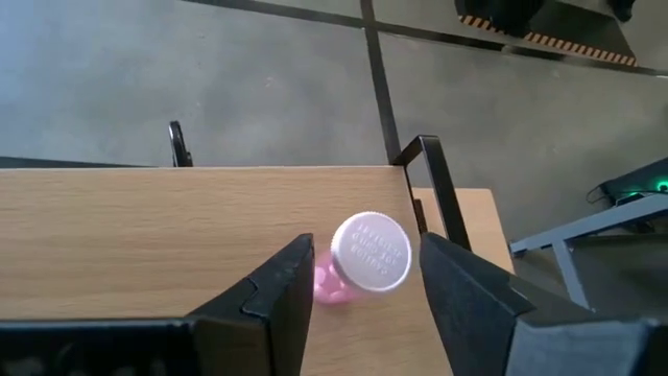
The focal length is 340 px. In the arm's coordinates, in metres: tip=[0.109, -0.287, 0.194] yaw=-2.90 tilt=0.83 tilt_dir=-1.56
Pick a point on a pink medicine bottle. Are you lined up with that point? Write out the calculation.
Pink medicine bottle: at (367, 256)
Spot straight below the gripper: (374, 246)
Gap right in the image ≈ -0.003 m
Gap up in the image ≈ -0.003 m
Image right, in the arm's axes = (cos(yaw), sin(yaw)) = (cos(-2.90), sin(-2.90)) = (-0.971, -0.239)
Image up, in the arm's axes = (-sin(yaw), cos(yaw)) = (0.239, -0.971)
Move = gap right · image right + gap up · image up = -0.003 · (-0.971, -0.239) + (-0.003) · (0.239, -0.971) = (0.002, 0.004) m
Goal = tip + move = (0.109, -0.287) + (0.002, 0.004) = (0.111, -0.283) m
Length of the move = √(0.002² + 0.004²) = 0.004 m
Lined up (within 0.02 m)? 0.004 < 0.02, so yes
